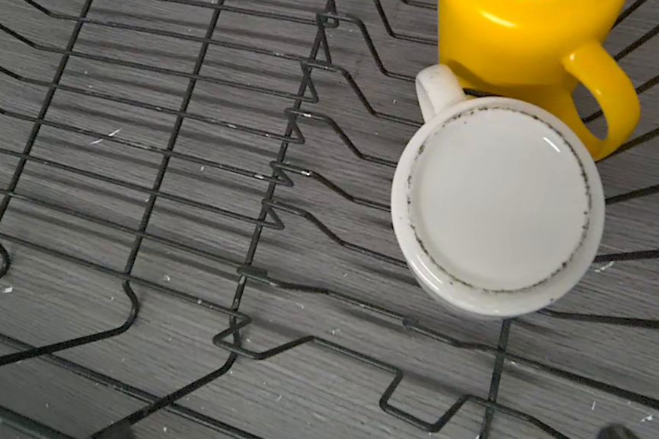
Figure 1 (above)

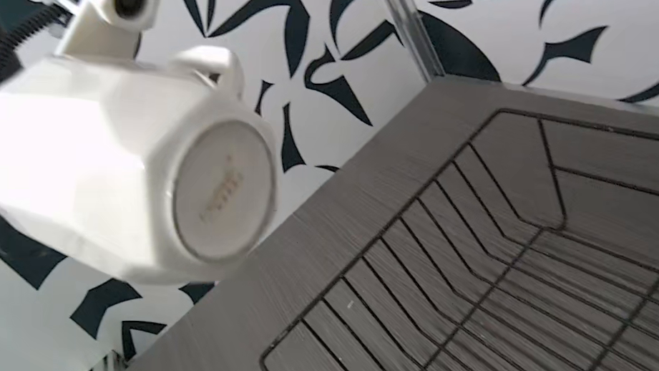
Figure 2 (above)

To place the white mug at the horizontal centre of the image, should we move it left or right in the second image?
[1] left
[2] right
[2]
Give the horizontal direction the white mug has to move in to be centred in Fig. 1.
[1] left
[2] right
[1]
